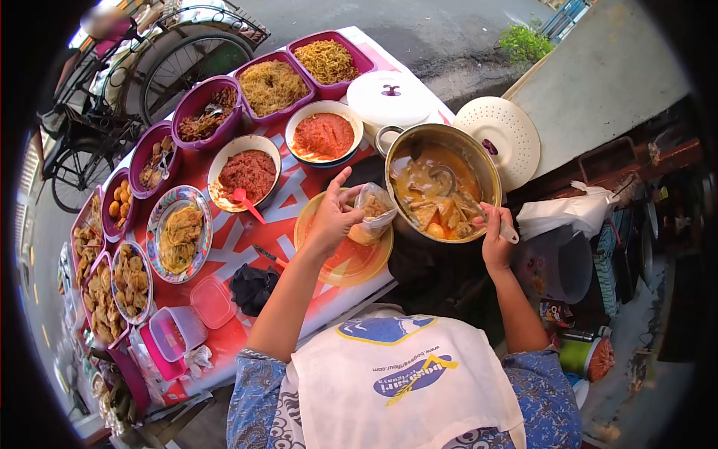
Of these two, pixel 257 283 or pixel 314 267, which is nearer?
pixel 314 267

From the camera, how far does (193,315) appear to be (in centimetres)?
42.5

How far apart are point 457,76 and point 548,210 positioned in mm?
1953

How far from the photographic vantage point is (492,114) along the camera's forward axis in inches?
16.57

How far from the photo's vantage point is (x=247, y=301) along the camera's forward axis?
1.449 ft

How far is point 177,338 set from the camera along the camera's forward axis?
15.58 inches

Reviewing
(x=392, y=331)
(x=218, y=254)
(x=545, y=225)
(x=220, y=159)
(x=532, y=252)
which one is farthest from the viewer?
(x=532, y=252)

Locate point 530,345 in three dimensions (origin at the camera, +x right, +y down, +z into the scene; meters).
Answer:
(0.265, 0.184, 0.272)

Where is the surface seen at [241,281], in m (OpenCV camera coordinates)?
(-0.277, 0.105, 0.442)

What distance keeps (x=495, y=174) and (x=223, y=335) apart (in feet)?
2.429

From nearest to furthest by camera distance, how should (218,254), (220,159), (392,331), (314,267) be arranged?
(392,331), (314,267), (220,159), (218,254)

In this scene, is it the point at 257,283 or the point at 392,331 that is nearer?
the point at 392,331

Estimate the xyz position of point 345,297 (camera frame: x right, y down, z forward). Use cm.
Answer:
(-4.9, 14.2, 49.1)

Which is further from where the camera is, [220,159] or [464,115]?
[464,115]

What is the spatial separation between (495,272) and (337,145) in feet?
1.343

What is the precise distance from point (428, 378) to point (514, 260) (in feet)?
2.789

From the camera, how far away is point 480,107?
44.0 centimetres

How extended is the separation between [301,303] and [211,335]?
14.53 inches

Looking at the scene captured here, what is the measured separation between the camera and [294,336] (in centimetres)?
30.8

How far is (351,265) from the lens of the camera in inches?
20.02

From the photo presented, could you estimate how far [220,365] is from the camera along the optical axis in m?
0.424

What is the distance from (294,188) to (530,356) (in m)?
0.577

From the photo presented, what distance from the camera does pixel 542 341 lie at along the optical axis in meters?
0.267
